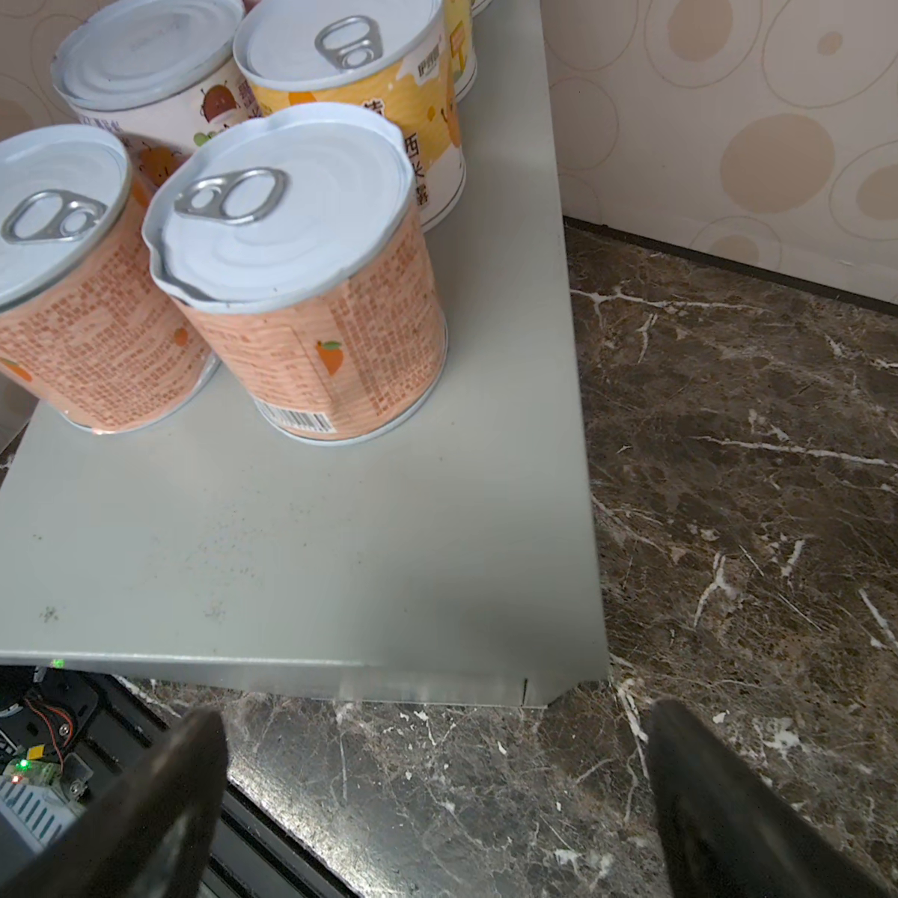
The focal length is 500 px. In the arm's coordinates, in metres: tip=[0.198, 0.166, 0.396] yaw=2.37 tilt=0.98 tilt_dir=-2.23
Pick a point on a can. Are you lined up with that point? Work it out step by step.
Can: pixel (14, 257)
Where the gripper would land if lowered vertically: (504, 740)
Error right in the image ≈ -0.117 m
Error up in the image ≈ 0.113 m
Image right, in the arm's axes = (cos(yaw), sin(yaw)) = (cos(2.37), sin(2.37)) = (-0.717, 0.697)
Image up, in the arm's axes = (-sin(yaw), cos(yaw)) = (-0.697, -0.717)
Move = error right × image right + error up × image up = -0.117 × (-0.717, 0.697) + 0.113 × (-0.697, -0.717) = (0.005, -0.163) m
New position = tip + move = (0.198, 0.166) + (0.005, -0.163) = (0.203, 0.003) m
Distance to move = √(0.005² + (-0.163)²) = 0.163 m
Lined up (within 0.02 m)? 0.163 ≥ 0.02, so no
